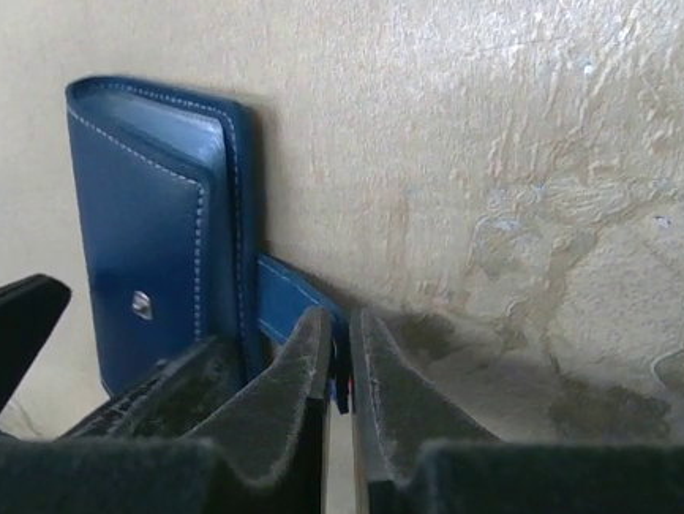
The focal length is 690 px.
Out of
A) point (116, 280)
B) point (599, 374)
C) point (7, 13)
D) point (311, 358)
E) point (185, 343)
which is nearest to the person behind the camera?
point (311, 358)

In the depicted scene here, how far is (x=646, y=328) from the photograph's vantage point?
123 millimetres

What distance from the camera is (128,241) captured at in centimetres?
20.4

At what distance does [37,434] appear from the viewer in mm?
384

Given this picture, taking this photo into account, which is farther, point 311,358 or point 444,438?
point 311,358

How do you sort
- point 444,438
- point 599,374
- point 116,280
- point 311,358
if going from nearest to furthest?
point 444,438 < point 311,358 < point 599,374 < point 116,280

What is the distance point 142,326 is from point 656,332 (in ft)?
0.49

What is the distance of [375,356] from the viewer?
0.11m

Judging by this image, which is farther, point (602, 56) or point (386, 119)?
point (386, 119)

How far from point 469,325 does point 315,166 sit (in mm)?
53

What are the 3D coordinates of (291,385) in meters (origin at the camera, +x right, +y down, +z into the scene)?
(-0.007, 0.018, 0.099)

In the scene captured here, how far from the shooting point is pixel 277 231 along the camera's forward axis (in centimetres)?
18.5

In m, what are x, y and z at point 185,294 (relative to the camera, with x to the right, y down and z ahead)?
(-0.043, 0.010, 0.190)

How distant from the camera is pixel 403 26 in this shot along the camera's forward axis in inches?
5.43

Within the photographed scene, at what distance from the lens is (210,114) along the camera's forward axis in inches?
6.90

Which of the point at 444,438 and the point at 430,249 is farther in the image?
the point at 430,249

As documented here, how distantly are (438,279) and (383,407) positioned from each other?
0.07 metres

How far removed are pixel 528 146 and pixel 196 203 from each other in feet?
0.28

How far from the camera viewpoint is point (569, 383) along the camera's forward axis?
139 mm

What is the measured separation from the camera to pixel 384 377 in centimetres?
10.2

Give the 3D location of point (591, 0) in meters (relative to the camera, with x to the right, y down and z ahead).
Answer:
(0.041, -0.042, 0.112)

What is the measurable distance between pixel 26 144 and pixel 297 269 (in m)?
0.15

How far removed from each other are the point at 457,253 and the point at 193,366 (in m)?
0.07
